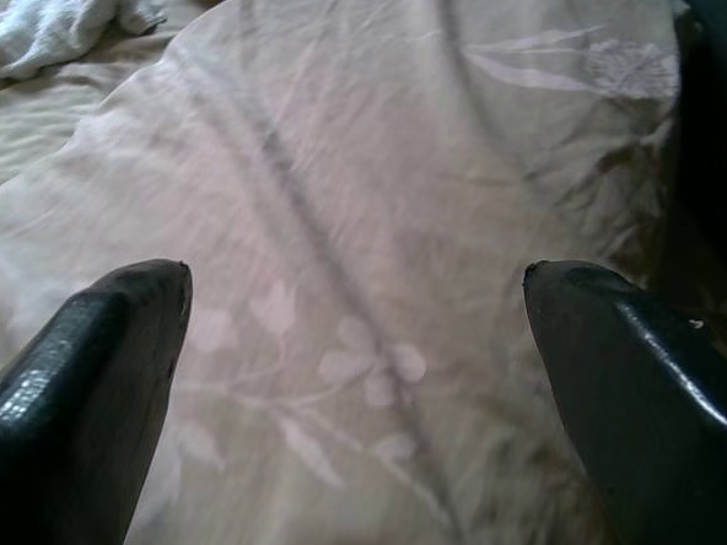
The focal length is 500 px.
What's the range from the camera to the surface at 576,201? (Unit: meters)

0.237 meters

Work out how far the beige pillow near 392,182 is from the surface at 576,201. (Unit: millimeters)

89 millimeters

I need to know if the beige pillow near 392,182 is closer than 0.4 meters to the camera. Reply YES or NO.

YES

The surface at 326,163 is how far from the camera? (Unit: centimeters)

26.0 centimeters

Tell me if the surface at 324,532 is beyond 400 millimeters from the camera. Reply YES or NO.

NO

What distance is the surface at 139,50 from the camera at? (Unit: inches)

19.8 inches

